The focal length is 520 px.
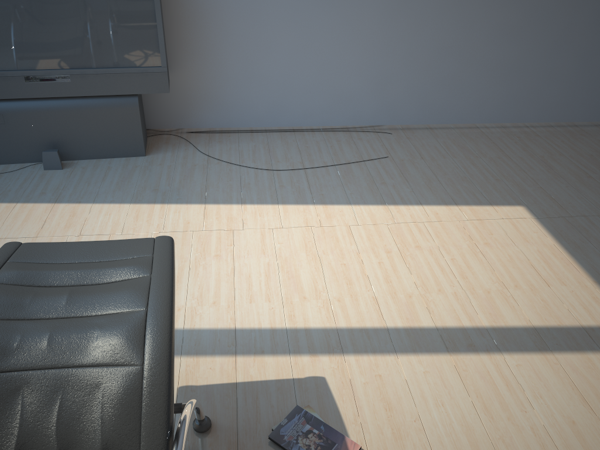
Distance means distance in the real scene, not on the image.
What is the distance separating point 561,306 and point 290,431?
5.41 ft

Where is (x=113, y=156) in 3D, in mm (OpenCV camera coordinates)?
(-1474, -544, 4105)

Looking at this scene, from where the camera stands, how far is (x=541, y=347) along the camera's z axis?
2.51 metres

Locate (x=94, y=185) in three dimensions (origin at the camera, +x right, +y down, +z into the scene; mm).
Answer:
(-1479, -284, 3731)

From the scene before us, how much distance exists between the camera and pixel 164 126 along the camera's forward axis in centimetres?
453

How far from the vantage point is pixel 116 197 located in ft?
11.8

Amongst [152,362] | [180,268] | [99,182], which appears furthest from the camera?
[99,182]

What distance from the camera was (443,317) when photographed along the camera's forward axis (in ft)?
8.75

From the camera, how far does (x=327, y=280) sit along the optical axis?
290cm

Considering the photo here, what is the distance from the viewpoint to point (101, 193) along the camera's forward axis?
363 centimetres

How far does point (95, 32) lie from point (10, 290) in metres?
2.57

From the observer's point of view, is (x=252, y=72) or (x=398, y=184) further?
(x=252, y=72)

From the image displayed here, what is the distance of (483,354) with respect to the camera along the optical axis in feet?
8.07

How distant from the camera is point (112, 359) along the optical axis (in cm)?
149

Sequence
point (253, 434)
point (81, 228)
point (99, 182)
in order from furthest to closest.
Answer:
point (99, 182) → point (81, 228) → point (253, 434)

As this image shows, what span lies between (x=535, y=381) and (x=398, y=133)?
9.35ft

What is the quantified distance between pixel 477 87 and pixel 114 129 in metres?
3.15

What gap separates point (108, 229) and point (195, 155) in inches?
46.0

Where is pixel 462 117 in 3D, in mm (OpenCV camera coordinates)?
(1506, -999, 4829)

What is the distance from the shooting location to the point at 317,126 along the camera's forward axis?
470cm

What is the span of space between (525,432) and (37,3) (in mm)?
3809

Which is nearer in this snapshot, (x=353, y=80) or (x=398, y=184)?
(x=398, y=184)

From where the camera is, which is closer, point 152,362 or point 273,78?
point 152,362
